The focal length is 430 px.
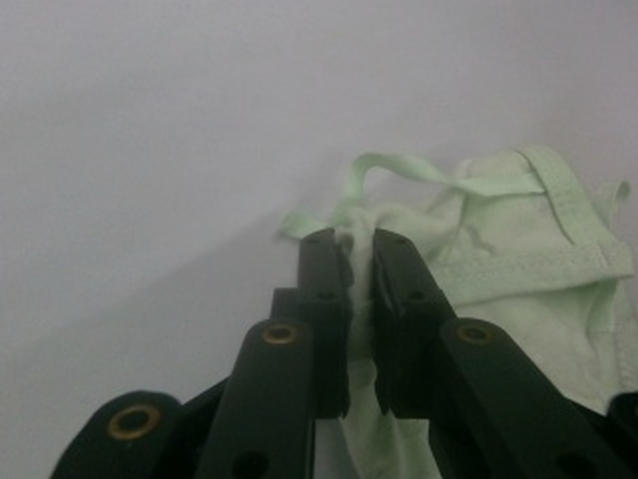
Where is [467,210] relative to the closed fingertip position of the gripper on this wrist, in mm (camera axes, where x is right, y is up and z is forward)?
(36, 16, 15)

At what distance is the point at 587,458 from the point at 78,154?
126mm

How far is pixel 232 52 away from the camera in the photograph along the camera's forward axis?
15.4 centimetres

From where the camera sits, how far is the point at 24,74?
12.2cm

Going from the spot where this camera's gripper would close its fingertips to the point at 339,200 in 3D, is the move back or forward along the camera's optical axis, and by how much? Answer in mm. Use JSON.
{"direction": "forward", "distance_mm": 24}

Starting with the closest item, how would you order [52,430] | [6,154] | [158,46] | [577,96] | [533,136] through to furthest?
[52,430] → [6,154] → [158,46] → [533,136] → [577,96]

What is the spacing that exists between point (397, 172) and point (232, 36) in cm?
7.9

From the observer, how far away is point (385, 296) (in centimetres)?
8.2

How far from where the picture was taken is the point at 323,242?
0.10m

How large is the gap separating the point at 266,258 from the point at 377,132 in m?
0.07

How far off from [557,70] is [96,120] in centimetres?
22.0

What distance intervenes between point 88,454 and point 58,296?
5.8 centimetres

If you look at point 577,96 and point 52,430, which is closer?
point 52,430

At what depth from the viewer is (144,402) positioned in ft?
0.20

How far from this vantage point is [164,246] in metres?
0.11

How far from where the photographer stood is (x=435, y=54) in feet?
0.64

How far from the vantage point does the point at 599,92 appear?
0.747 feet

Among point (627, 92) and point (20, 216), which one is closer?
point (20, 216)

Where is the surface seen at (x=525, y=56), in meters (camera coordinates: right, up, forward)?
(0.105, 0.093, 0.220)

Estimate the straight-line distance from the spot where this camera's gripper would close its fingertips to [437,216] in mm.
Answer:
30

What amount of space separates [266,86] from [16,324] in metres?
0.10

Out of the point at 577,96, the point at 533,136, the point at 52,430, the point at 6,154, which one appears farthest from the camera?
the point at 577,96

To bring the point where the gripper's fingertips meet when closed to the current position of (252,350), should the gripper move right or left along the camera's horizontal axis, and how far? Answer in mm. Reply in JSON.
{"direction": "left", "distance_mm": 18}

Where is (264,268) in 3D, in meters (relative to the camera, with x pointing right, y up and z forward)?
(-0.015, -0.008, 0.117)

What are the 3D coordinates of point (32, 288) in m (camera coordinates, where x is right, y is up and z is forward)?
(-0.065, -0.011, 0.096)

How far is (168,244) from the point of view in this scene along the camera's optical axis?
0.11 meters

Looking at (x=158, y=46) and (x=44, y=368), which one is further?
(x=158, y=46)
